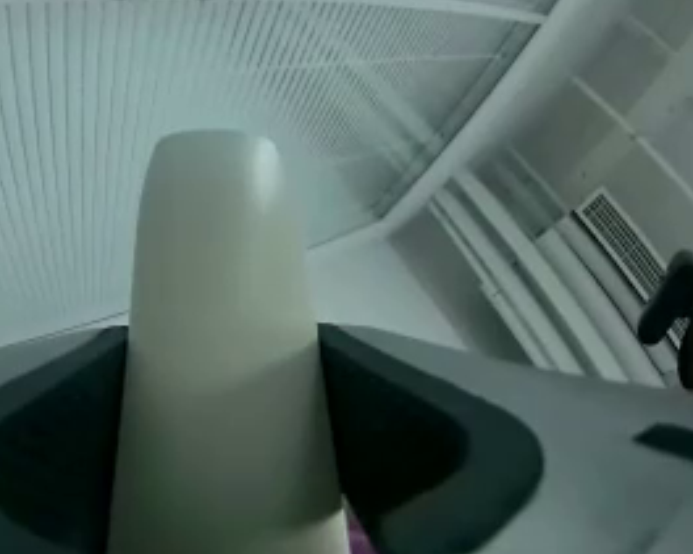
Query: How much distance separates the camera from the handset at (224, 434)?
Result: 80 mm
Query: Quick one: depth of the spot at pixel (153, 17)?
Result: 379 mm
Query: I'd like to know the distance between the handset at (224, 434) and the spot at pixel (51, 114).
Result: 556 mm
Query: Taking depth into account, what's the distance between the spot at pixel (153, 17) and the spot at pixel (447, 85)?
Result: 982 mm
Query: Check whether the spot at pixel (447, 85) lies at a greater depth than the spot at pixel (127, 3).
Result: yes
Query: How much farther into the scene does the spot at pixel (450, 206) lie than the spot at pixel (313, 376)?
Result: 1991 mm
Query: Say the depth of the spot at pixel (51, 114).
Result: 411 mm
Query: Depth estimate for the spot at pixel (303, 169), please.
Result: 1036 mm
